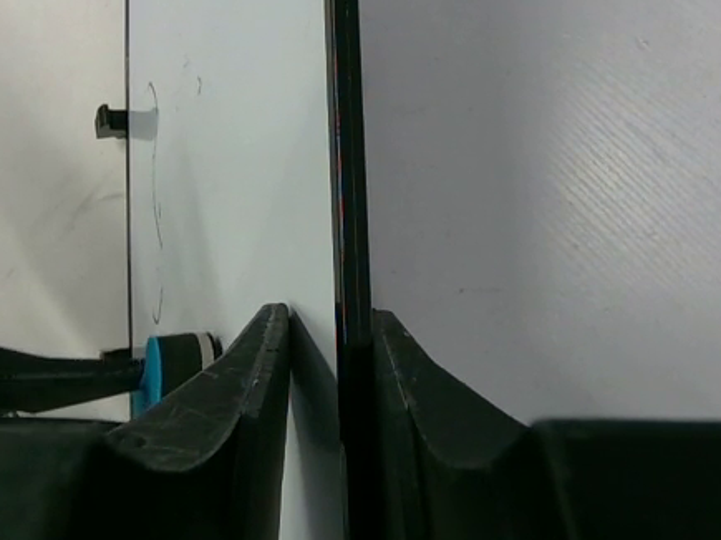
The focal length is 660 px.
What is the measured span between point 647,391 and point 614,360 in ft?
0.061

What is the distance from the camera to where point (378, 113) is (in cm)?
34.7

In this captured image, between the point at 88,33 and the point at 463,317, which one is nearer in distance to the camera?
the point at 463,317

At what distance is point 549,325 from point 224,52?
194 millimetres

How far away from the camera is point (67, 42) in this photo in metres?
0.439

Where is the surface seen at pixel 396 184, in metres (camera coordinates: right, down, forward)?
(0.019, -0.045, 0.343)

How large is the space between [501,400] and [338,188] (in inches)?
8.41

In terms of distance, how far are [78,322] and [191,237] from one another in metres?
0.222

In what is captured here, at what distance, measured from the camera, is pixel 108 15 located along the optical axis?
42.5cm

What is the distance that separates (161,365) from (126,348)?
222 mm

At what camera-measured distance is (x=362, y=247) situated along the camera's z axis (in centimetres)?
13.5

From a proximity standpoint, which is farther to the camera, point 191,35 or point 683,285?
point 683,285

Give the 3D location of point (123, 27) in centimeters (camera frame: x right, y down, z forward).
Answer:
(-15.9, -16.2, 41.9)

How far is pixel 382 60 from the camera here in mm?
347

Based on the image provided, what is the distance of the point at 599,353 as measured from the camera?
0.996 feet

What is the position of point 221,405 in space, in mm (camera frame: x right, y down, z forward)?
(-19, 18, 89)

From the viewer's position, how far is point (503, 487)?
33 mm

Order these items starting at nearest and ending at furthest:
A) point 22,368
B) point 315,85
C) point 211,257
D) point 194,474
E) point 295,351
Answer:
point 194,474
point 295,351
point 315,85
point 22,368
point 211,257

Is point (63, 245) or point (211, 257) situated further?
point (63, 245)

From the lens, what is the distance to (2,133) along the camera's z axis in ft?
1.519

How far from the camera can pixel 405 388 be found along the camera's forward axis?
0.314ft

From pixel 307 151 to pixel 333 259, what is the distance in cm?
2.9

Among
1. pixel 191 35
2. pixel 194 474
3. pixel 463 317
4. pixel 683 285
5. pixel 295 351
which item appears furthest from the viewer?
pixel 463 317
